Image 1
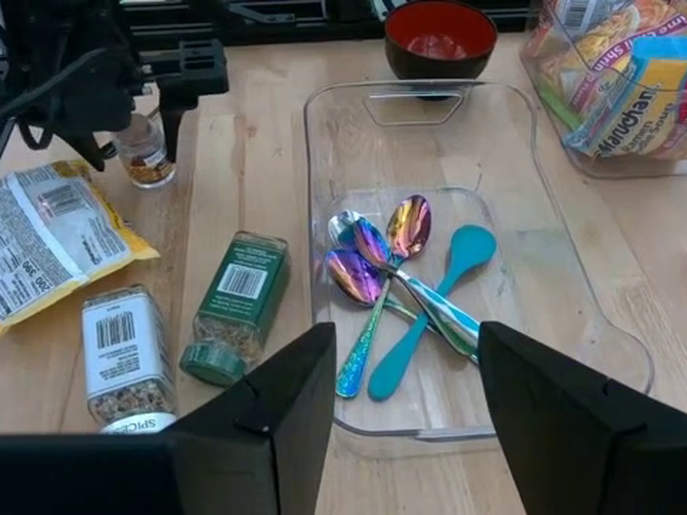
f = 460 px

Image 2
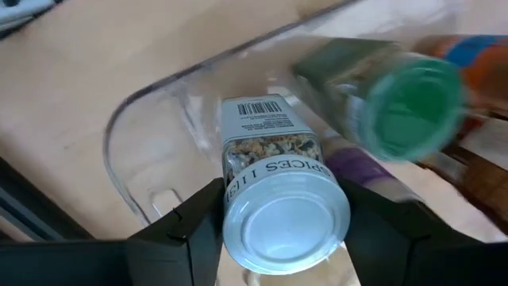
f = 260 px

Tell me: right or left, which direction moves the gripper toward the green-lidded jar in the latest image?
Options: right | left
right
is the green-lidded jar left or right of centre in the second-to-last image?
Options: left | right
left
